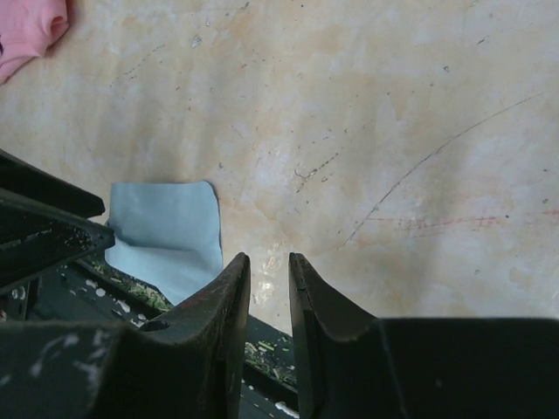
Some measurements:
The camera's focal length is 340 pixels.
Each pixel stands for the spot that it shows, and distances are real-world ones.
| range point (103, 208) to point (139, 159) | 4.6cm |
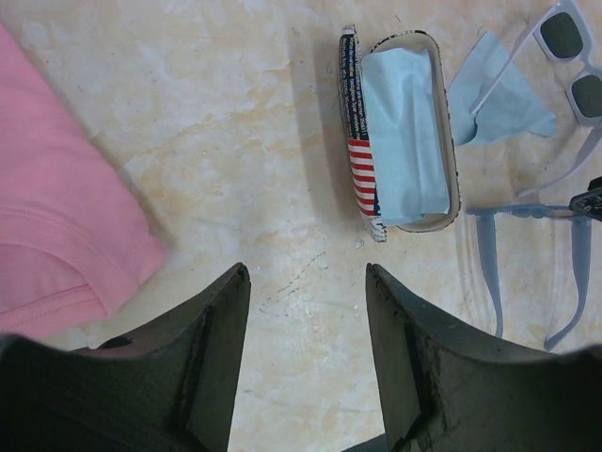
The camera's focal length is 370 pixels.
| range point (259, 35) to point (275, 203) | 12.8cm |
